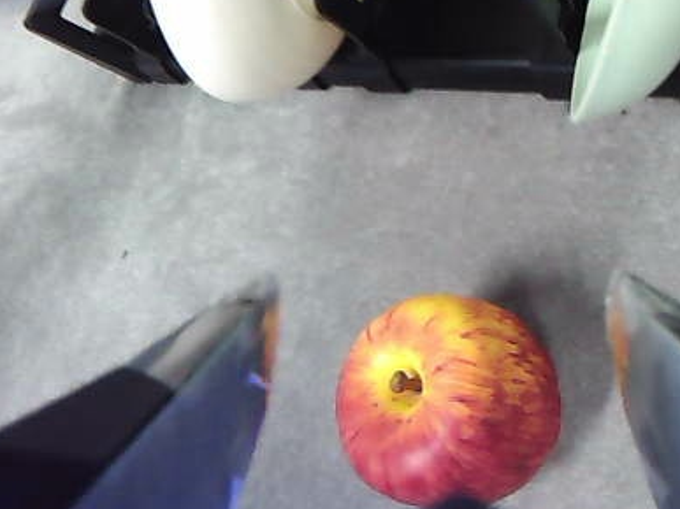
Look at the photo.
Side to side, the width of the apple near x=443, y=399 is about 7.7 cm.
